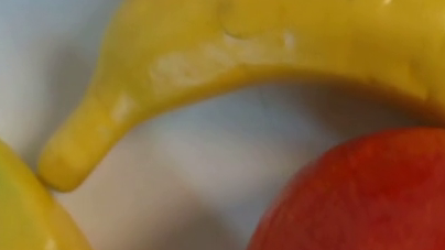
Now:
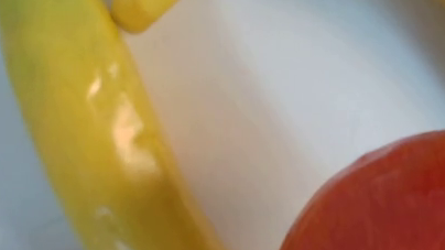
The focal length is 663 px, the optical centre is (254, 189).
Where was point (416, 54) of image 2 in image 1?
hidden
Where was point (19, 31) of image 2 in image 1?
out of view
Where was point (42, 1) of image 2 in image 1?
out of view
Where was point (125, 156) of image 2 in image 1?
out of view
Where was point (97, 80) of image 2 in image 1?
out of view
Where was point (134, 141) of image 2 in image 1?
out of view
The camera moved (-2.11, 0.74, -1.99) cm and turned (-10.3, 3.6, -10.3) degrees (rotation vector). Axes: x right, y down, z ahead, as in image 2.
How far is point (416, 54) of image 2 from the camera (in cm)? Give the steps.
Same point in image 1: hidden, so can't triangulate
Depth by eye ≈ 20.4 cm
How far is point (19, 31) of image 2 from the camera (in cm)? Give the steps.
Same point in image 1: out of view, so can't triangulate
Depth by eye ≈ 17.1 cm
